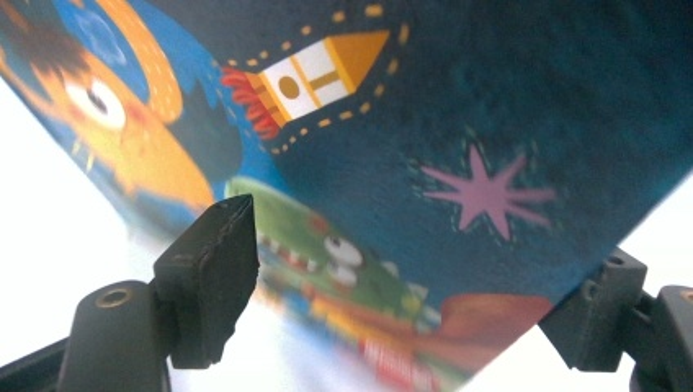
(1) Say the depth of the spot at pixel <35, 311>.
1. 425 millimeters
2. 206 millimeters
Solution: 2.
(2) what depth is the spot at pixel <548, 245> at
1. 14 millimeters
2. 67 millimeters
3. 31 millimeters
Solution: 2.
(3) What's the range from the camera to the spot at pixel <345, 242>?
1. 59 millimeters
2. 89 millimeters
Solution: 2.
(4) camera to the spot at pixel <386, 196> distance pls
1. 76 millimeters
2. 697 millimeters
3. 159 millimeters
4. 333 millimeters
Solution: 1.
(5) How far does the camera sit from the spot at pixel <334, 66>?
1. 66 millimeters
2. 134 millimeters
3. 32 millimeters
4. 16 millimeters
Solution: 1.
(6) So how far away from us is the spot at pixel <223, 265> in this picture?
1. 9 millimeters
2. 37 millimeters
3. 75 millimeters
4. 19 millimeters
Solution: 3.
